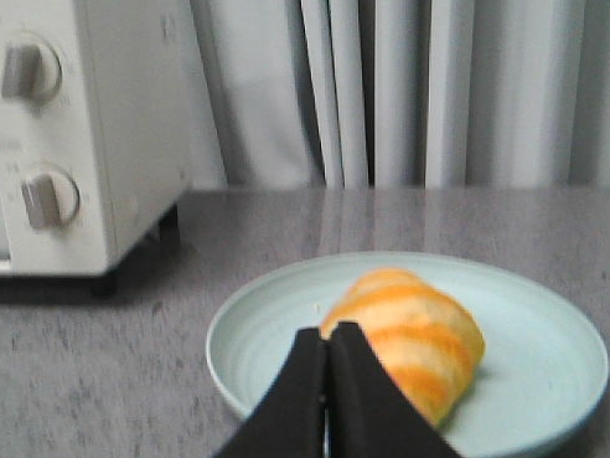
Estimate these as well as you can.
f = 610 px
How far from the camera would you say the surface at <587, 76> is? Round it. 66cm
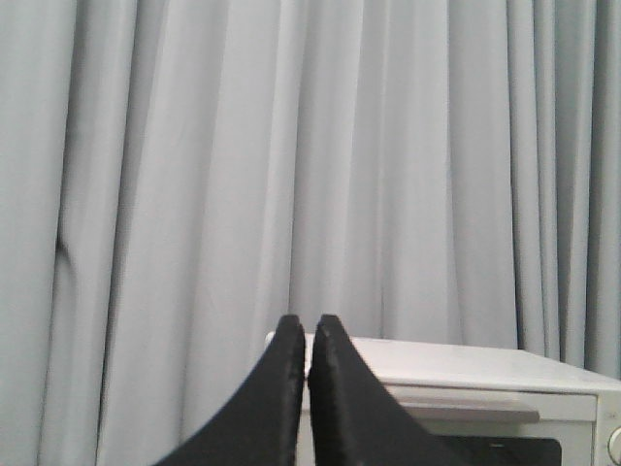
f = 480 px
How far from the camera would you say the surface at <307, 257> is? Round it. 76cm
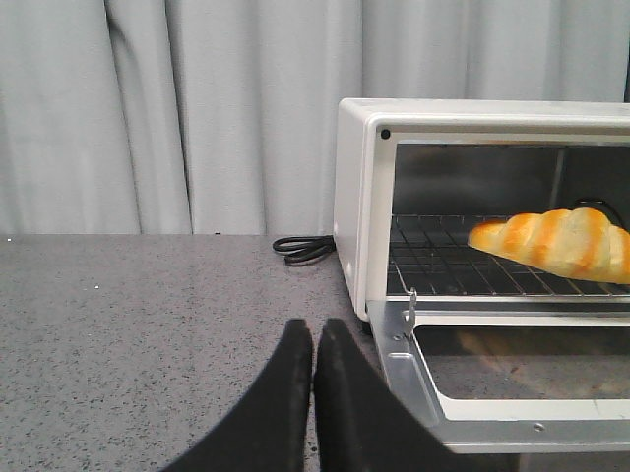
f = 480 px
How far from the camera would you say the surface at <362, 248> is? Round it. 40cm
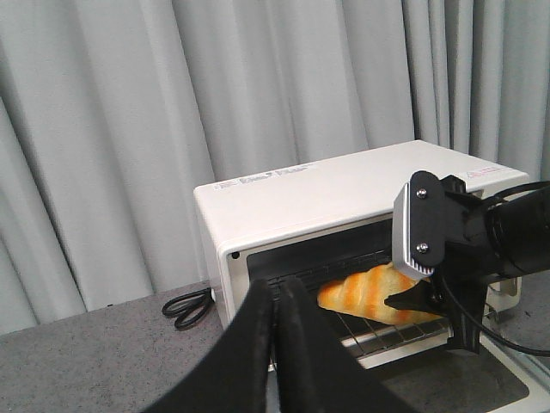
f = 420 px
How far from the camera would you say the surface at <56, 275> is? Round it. 65cm
